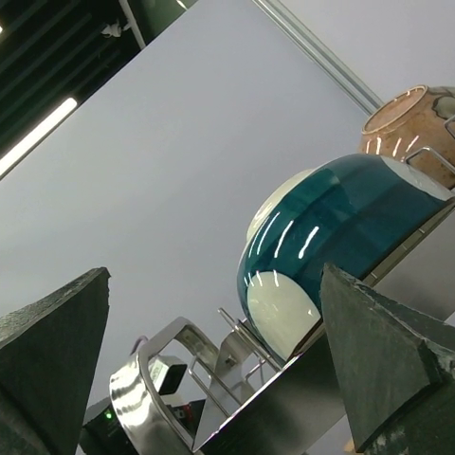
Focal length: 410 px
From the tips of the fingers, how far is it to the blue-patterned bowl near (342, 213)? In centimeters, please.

It measures 5.5 cm.

